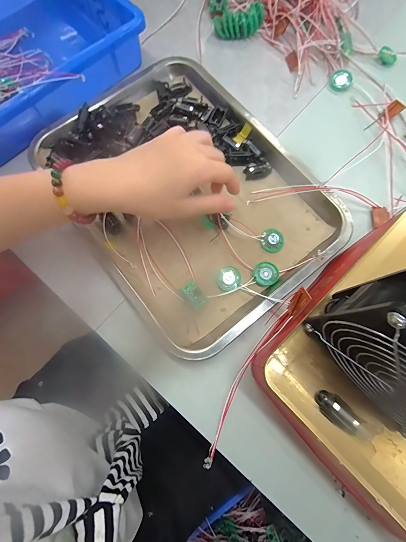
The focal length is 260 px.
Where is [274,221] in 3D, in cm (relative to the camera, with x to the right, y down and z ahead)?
(9.0, -6.2, 33.1)

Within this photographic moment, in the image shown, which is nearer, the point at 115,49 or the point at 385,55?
the point at 115,49

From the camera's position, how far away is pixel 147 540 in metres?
0.359

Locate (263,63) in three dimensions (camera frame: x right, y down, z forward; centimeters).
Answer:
(9.2, -31.2, 39.8)

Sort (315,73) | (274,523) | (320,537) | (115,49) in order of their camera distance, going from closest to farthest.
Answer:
(320,537) → (115,49) → (315,73) → (274,523)

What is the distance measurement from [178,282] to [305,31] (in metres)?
0.419

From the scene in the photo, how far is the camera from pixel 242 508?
497mm

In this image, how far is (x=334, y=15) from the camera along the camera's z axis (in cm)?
37.2

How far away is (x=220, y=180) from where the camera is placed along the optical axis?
0.258 meters

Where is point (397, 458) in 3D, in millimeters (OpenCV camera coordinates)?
(152, 147, 207)

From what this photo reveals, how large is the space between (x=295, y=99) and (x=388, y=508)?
0.460 meters

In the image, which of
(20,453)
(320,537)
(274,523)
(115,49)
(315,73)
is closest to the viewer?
(20,453)

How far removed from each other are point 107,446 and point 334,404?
294mm

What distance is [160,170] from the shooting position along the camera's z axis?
0.224 meters

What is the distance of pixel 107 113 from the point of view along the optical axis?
13.46 inches

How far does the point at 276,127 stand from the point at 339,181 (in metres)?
0.115

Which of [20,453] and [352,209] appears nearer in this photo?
[20,453]

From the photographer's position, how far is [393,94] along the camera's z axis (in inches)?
14.54

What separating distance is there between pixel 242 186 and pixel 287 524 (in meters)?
0.593

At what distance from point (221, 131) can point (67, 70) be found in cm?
19.8

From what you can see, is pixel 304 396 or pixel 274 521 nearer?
pixel 304 396

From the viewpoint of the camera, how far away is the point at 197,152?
0.234 m

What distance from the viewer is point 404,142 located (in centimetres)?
35.4
